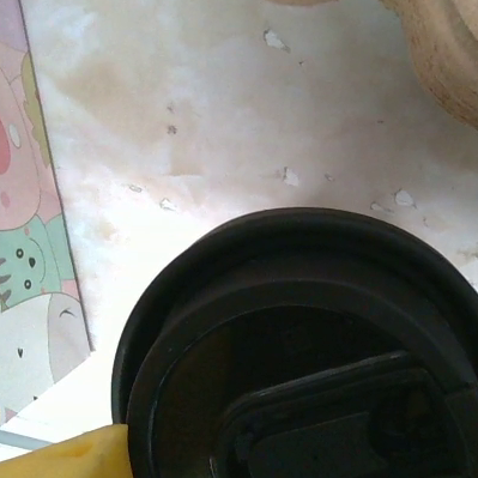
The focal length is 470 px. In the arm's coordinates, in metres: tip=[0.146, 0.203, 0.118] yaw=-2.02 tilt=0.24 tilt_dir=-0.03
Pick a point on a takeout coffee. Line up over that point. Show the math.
Takeout coffee: at (314, 399)
Spot straight below the gripper: (306, 450)
Offset right in the image ≈ 0.001 m
Offset up in the image ≈ 0.011 m
Image right, in the arm's axes = (cos(yaw), sin(yaw)) = (cos(-2.02), sin(-2.02)) = (-0.434, -0.901)
Image up, in the arm's axes = (-sin(yaw), cos(yaw)) = (0.901, -0.434)
Move = offset right * image right + offset up * image up = 0.001 * (-0.434, -0.901) + 0.011 * (0.901, -0.434) = (0.009, -0.006) m
New position = tip + move = (0.146, 0.203) + (0.009, -0.006) = (0.155, 0.197) m
Distance to move = sqrt(0.009^2 + (-0.006)^2) = 0.011 m
Lined up before moving (within 0.02 m)? 0.011 < 0.02, so yes
